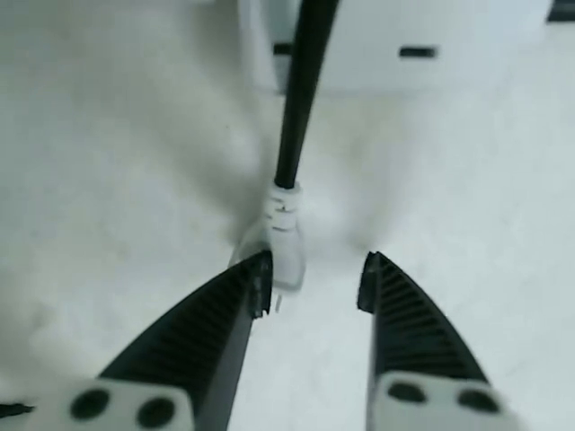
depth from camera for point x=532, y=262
12.8 cm
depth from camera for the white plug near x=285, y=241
13.0 cm
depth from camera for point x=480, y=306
14.1 cm
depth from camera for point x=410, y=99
10.6 cm
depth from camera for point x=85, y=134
12.4 cm
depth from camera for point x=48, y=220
14.7 cm
